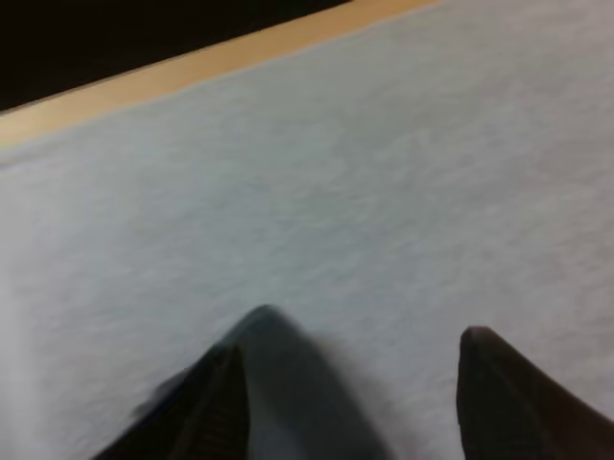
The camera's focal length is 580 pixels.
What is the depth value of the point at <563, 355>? 44.3 centimetres
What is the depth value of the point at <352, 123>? 54.9 centimetres
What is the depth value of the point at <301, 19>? 61.1 centimetres
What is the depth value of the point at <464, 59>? 57.3 centimetres
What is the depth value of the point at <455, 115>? 54.6 centimetres
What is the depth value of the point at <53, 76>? 60.3 centimetres
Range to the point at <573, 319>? 45.4 centimetres
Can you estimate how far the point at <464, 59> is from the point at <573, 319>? 27.1 centimetres
